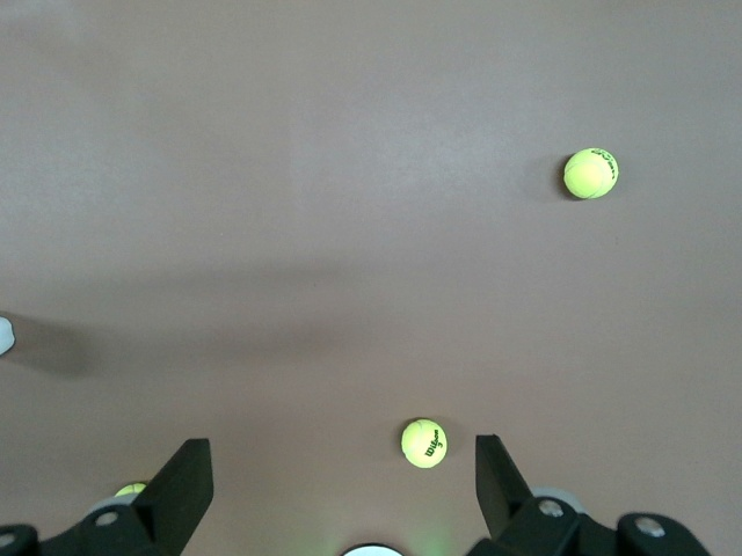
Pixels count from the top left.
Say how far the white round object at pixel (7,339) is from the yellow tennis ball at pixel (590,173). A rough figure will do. 862 mm
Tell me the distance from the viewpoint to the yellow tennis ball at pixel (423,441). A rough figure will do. 649 mm
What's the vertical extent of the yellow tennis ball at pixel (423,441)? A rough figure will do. 62 mm
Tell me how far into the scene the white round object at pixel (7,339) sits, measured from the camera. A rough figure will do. 660 mm
